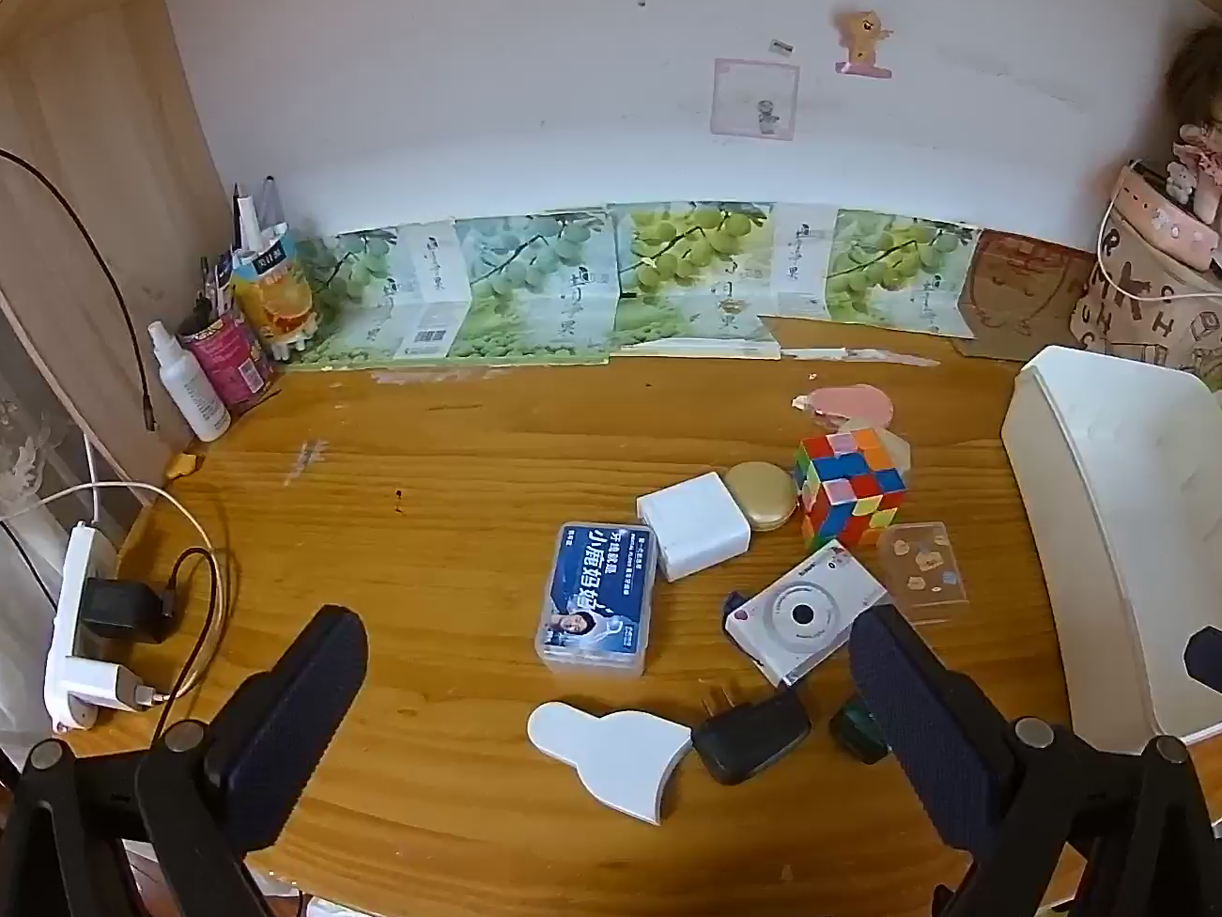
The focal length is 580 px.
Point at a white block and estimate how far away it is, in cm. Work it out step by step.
Location: (696, 520)
Edges: (679, 483), (712, 565)
Apparent size = sqrt((712 - 679)^2 + (565 - 483)^2) = 88 px
True size ≈ 5.5 cm
Distance from the camera = focal length * true size / apparent size = 580 * 5.5 / 88 = 36.2 cm
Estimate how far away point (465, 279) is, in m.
0.57
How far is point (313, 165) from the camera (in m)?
0.48
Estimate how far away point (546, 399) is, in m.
0.47
